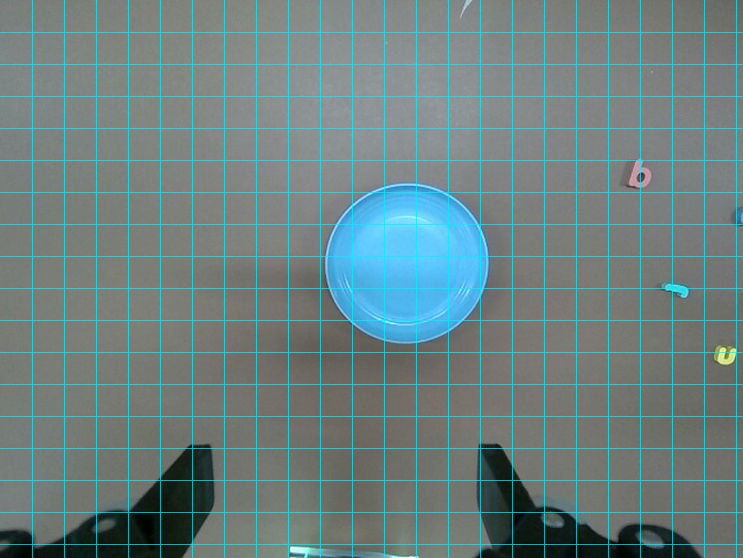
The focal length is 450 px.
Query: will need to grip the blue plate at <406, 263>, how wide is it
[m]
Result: 0.198 m
